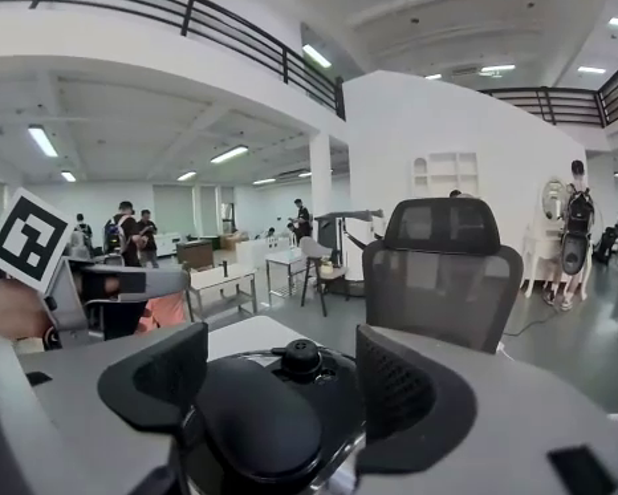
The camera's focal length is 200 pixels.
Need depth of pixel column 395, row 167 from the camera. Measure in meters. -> 3.11 meters
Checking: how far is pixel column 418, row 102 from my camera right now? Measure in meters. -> 2.65 meters
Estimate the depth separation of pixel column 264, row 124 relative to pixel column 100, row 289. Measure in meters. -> 2.86 meters
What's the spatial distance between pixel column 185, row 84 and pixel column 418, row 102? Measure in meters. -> 3.38 meters
